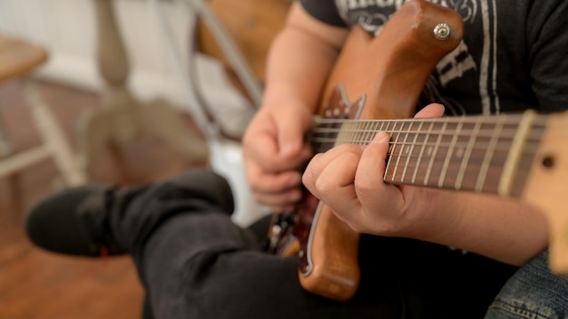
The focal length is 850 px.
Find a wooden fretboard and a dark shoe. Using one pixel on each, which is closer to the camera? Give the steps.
Wooden fretboard: at (447, 149), depth ~ 99.0 cm
Dark shoe: at (73, 223), depth ~ 179.1 cm
Depths: 99.0 < 179.1
Closer to the camera: wooden fretboard
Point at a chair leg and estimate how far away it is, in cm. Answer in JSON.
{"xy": [53, 138], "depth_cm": 285.7}
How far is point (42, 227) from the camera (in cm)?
181.4
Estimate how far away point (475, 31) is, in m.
1.29
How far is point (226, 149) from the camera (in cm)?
234.0
